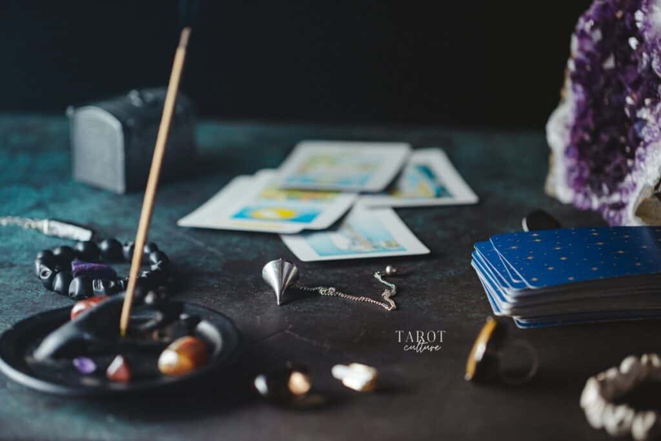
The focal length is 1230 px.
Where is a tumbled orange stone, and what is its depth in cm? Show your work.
Position in the image: (183, 356)
Opposite edges: (159, 368), (205, 345)
Size in the image = √((205 - 159)² + (368 - 345)²) = 51 px
Real size ≈ 2.5 cm
Distance = focal length · real size / size in the image = 1230 · 2.5 / 51 = 60.3 cm
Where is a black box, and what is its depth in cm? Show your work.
Position in the image: (129, 139)
Opposite edges: (72, 152), (193, 128)
Size in the image = √((193 - 72)² + (152 - 128)²) = 123 px
Real size ≈ 8.9 cm
Distance = focal length · real size / size in the image = 1230 · 8.9 / 123 = 89.0 cm
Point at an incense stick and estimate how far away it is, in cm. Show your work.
Position in the image: (154, 178)
Opposite edges: (122, 334), (186, 28)
Size in the image = √((186 - 122)² + (334 - 28)²) = 313 px
Real size ≈ 15.0 cm
Distance = focal length · real size / size in the image = 1230 · 15.0 / 313 = 58.9 cm
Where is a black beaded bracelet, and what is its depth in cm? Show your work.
Position in the image: (98, 272)
Opposite edges: (34, 270), (169, 268)
Size in the image = √((169 - 34)² + (270 - 268)²) = 135 px
Real size ≈ 7.6 cm
Distance = focal length · real size / size in the image = 1230 · 7.6 / 135 = 69.2 cm
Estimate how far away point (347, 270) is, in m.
0.725
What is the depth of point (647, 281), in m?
0.648
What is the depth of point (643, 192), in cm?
72.8
